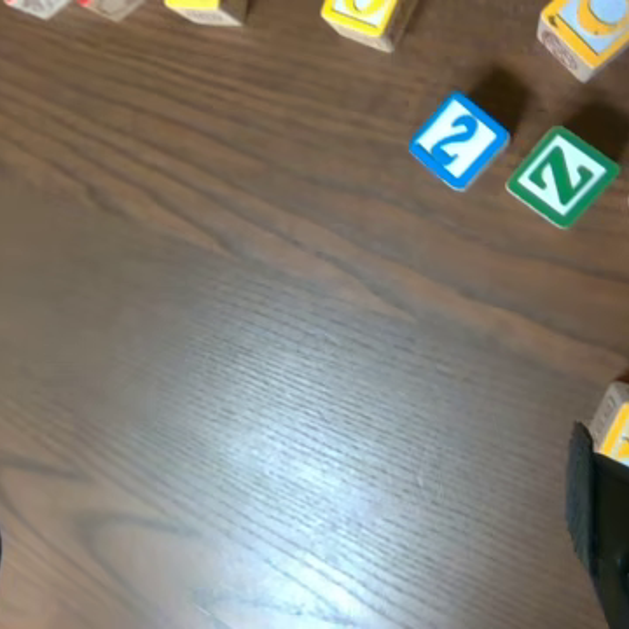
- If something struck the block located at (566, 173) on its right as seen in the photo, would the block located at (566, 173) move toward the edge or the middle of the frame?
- the middle
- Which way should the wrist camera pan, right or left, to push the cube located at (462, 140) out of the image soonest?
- left
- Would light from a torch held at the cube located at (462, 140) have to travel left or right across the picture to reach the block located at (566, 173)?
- right
